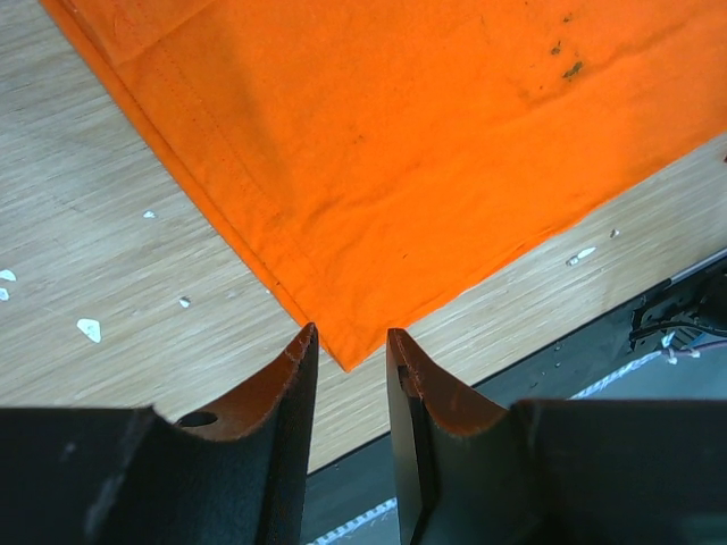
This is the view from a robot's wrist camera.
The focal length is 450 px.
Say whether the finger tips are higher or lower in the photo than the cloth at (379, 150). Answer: In the photo, the finger tips appear lower than the cloth at (379, 150).
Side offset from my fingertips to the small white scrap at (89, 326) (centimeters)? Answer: Something like 13.6 cm left.
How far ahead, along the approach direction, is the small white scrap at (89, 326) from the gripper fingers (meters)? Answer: Roughly 0.043 m ahead of the tips.
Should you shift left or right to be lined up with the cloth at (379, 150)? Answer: I'm going with right.
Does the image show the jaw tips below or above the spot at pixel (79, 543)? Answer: The jaw tips appear above the spot at pixel (79, 543) in the image.
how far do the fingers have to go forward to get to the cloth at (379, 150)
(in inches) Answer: 4.5 in in the pointing direction.
